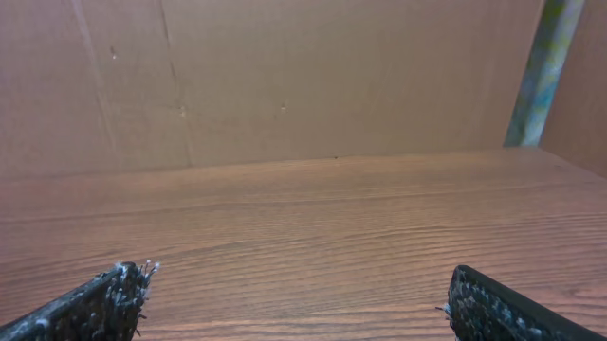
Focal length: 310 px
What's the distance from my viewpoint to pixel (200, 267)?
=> 36.4 centimetres
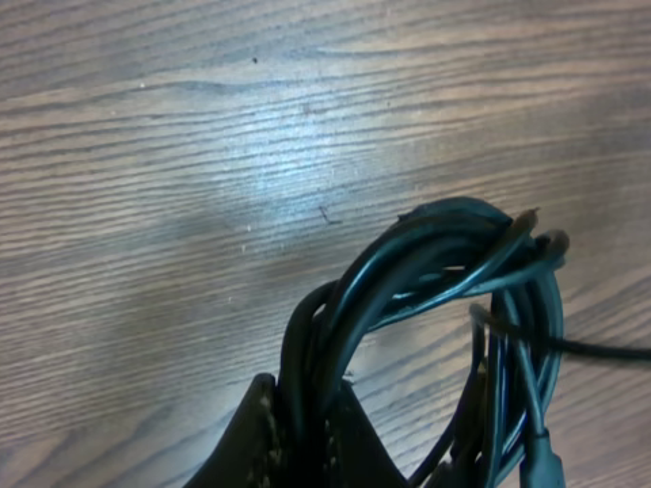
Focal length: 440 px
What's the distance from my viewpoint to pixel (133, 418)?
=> 22.1 centimetres
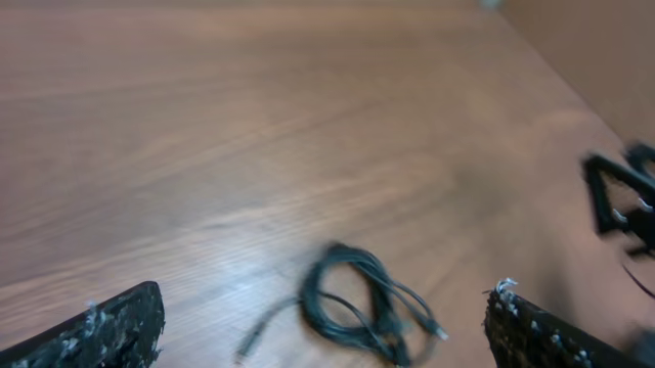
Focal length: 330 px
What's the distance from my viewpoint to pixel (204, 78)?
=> 45.9 centimetres
